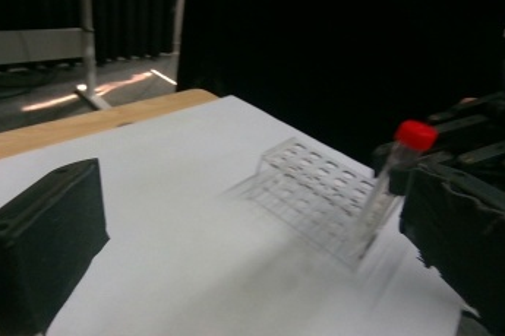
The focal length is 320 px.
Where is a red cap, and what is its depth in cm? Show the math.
Position in the image: (417, 135)
Endpoints: (410, 147), (422, 123)
Size in pixels = √((422 − 410)² + (147 − 123)²) = 27 px
Real size ≈ 1.7 cm
Distance from the camera = focal length × real size ÷ size in pixels = 320 × 1.7 ÷ 27 = 20.1 cm
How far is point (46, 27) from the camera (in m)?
1.859
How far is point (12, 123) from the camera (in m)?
1.530
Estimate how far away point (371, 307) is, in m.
0.320
